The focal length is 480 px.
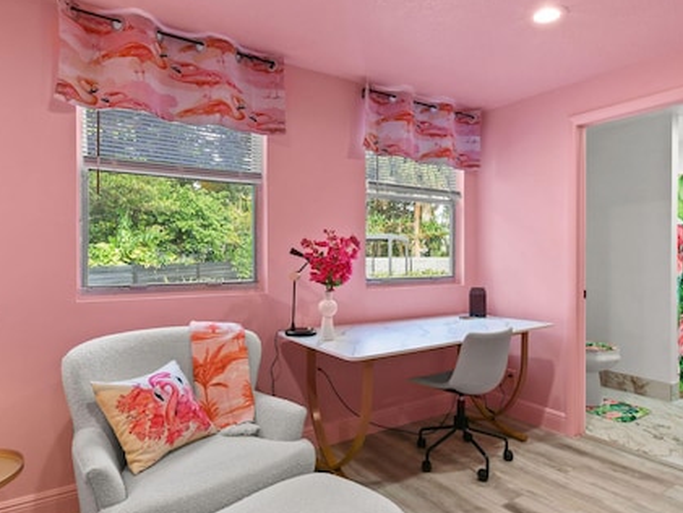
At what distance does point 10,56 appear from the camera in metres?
2.30

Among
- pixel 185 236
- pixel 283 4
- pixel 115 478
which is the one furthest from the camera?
pixel 185 236

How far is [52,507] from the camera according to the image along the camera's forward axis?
2.39m

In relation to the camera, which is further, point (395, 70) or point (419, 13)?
point (395, 70)

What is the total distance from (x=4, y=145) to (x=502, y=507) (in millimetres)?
2901

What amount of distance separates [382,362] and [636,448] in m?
1.72

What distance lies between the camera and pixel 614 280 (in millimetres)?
4301

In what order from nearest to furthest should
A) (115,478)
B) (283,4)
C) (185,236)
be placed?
(115,478) → (283,4) → (185,236)

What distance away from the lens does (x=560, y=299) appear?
3.29m

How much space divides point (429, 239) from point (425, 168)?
1.86 feet

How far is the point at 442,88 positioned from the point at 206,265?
2018 mm

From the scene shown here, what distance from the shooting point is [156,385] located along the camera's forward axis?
2.09 meters

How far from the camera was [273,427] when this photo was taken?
2.21m

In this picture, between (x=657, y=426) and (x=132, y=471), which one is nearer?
(x=132, y=471)

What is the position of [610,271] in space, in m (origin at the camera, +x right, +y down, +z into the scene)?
(2.53, 0.14, 4.32)

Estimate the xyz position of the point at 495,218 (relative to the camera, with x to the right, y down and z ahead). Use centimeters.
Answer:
(126, -31, 380)

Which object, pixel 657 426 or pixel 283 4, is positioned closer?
pixel 283 4

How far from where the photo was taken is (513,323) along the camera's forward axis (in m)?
3.28

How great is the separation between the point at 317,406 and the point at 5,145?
2021 millimetres

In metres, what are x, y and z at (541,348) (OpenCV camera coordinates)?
(1.48, 0.67, 3.44)

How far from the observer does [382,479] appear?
268 centimetres

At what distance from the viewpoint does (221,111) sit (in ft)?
8.81

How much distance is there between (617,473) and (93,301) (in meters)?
2.97
